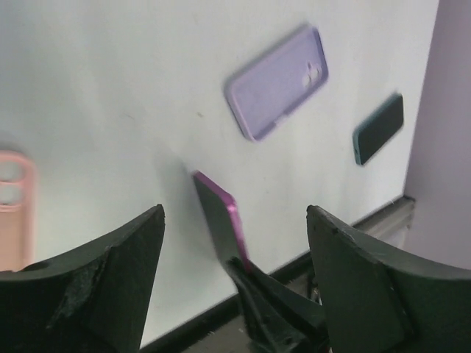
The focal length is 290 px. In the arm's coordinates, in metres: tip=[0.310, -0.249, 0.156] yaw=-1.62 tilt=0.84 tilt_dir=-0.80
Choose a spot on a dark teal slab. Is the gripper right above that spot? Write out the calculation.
Dark teal slab: pixel (378, 129)
Spot straight below the gripper: (138, 161)
Error right in the picture ≈ 0.414 m
Error up in the picture ≈ -0.008 m (as if seen from straight overhead; perspective puts the point's pixel above the landing spot)
Picture right, in the arm's axes = (cos(yaw), sin(yaw)) = (cos(-1.62), sin(-1.62)) = (-0.049, -0.999)
Picture up, in the arm's axes = (-sin(yaw), cos(yaw)) = (0.999, -0.049)
Move = error right * picture right + error up * picture up = 0.414 * (-0.049, -0.999) + (-0.008) * (0.999, -0.049) = (-0.028, -0.413) m
Goal = tip + move = (0.310, -0.249) + (-0.028, -0.413) = (0.282, -0.662) m
Length of the move = sqrt((-0.028)^2 + (-0.413)^2) = 0.414 m
Lined up (within 0.02 m)? 0.414 >= 0.02, so no
